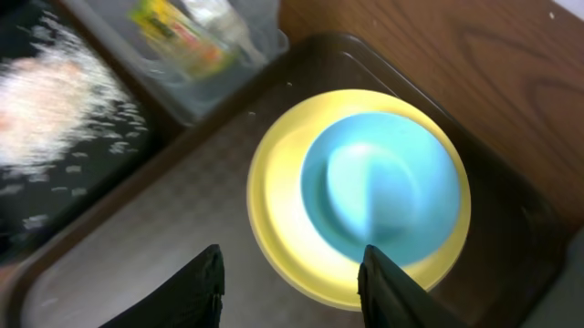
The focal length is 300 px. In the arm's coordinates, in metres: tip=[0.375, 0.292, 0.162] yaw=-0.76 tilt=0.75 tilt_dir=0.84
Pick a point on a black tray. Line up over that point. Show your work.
Black tray: pixel (84, 278)
Going straight down, the gripper lands at: (294, 264)
Error right in the image ~ -0.181 m
Error up in the image ~ -0.014 m
Image right, in the arm's axes = (cos(yaw), sin(yaw)) = (cos(-0.76), sin(-0.76)) = (0.725, -0.689)
Image up, in the arm's axes = (-sin(yaw), cos(yaw)) = (0.689, 0.725)
Move = error right * image right + error up * image up = -0.181 * (0.725, -0.689) + (-0.014) * (0.689, 0.725) = (-0.141, 0.115) m
Target = tip + move = (0.375, 0.292) + (-0.141, 0.115) = (0.234, 0.407) m
Length of the move = sqrt((-0.141)**2 + 0.115**2) = 0.182 m
Lined up to begin with (within 0.02 m)? 0.182 >= 0.02, so no
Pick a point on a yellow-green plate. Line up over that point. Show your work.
Yellow-green plate: pixel (313, 267)
Going straight down, the gripper lands at: (294, 264)
Error right in the image ~ 0.016 m
Error up in the image ~ -0.002 m
Image right, in the arm's axes = (cos(yaw), sin(yaw)) = (cos(-0.76), sin(-0.76)) = (0.725, -0.689)
Image up, in the arm's axes = (-sin(yaw), cos(yaw)) = (0.689, 0.725)
Move = error right * image right + error up * image up = 0.016 * (0.725, -0.689) + (-0.002) * (0.689, 0.725) = (0.010, -0.012) m
Target = tip + move = (0.375, 0.292) + (0.010, -0.012) = (0.385, 0.280) m
Length of the move = sqrt(0.010**2 + (-0.012)**2) = 0.016 m
Lined up to begin with (within 0.02 m)? 0.016 < 0.02, so yes
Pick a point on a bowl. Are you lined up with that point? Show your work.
Bowl: pixel (380, 185)
Going straight down, the gripper lands at: (294, 264)
Error right in the image ~ 0.073 m
Error up in the image ~ 0.065 m
Image right, in the arm's axes = (cos(yaw), sin(yaw)) = (cos(-0.76), sin(-0.76)) = (0.725, -0.689)
Image up, in the arm's axes = (-sin(yaw), cos(yaw)) = (0.689, 0.725)
Move = error right * image right + error up * image up = 0.073 * (0.725, -0.689) + 0.065 * (0.689, 0.725) = (0.098, -0.003) m
Target = tip + move = (0.375, 0.292) + (0.098, -0.003) = (0.473, 0.289) m
Length of the move = sqrt(0.098**2 + (-0.003)**2) = 0.098 m
Lined up (within 0.02 m)? 0.098 >= 0.02, so no
